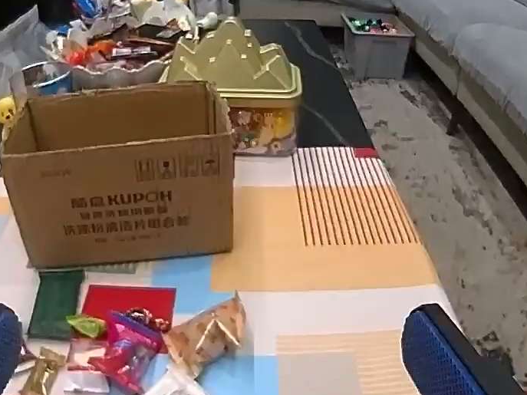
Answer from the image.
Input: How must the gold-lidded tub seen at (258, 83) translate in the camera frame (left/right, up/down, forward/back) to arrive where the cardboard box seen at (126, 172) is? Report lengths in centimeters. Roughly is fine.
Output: 15 left, then 12 down, then 20 back
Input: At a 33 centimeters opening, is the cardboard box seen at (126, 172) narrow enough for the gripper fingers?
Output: yes
